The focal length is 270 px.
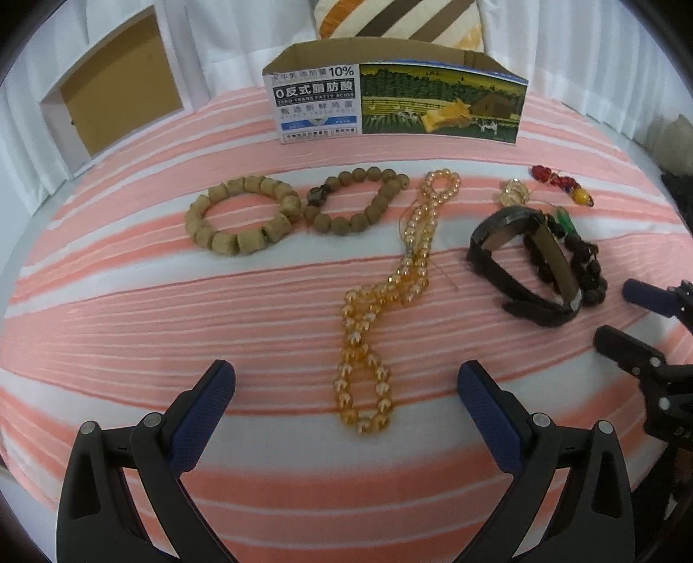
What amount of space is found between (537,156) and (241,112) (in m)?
0.430

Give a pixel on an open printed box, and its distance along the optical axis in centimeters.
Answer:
(398, 103), 21.1 centimeters

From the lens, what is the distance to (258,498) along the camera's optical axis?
0.082 m

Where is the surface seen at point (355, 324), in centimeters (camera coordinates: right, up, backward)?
(0.6, -1.8, -12.5)

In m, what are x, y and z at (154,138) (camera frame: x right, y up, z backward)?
(-0.368, 0.288, -0.363)

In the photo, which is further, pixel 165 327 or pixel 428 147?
pixel 428 147

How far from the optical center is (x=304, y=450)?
0.313ft

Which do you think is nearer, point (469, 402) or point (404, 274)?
point (469, 402)

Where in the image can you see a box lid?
[113, 91]

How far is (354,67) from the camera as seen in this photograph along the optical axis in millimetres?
180

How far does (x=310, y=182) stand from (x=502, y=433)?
0.658 ft

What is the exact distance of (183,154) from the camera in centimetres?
27.3

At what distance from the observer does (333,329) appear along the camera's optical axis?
0.127m

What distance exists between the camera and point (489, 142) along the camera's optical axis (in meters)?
0.234

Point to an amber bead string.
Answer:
(367, 347)

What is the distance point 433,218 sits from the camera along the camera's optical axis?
0.533ft

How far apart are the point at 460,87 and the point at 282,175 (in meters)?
0.194

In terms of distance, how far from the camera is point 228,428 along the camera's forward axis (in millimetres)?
101

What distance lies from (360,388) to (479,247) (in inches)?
3.61

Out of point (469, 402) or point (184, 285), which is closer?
point (469, 402)
